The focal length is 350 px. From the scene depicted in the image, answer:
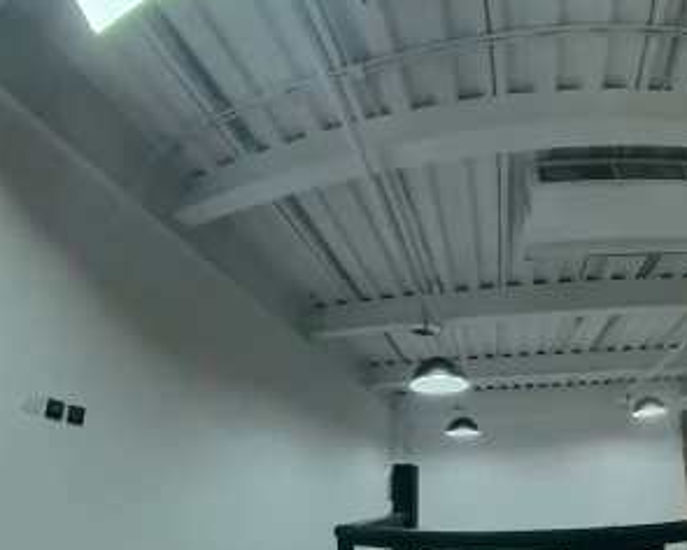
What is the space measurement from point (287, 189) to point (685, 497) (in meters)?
6.273

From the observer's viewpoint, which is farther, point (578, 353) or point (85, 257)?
point (578, 353)

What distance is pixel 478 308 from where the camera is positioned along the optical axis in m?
2.987

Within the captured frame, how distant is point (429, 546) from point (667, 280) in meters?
3.120

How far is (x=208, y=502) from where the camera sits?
6.590 feet

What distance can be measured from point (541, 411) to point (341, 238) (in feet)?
13.411

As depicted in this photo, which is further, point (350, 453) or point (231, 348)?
point (350, 453)

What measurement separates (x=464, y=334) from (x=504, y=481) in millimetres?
2442

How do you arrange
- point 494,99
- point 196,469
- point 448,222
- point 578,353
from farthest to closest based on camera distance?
point 578,353 > point 448,222 > point 196,469 > point 494,99

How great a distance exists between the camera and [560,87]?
5.264 feet

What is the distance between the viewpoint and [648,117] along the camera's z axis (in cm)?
130.2

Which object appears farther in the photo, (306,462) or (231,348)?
(306,462)

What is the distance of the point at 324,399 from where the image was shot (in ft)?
12.133

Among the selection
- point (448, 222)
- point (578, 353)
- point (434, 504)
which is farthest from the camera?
point (434, 504)

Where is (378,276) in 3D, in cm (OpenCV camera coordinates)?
(30.6, 0.4, 316.7)

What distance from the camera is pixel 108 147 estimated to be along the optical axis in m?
1.915

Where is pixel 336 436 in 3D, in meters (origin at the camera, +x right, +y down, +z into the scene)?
(-0.121, 1.844, 3.773)

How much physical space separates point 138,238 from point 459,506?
505.1cm

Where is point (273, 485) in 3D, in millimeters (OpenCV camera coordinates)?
(-653, 1738, 2621)

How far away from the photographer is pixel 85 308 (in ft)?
5.556

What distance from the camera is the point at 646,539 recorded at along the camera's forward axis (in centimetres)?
68.2

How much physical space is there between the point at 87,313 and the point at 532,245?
8.559ft

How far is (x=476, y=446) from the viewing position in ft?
14.925
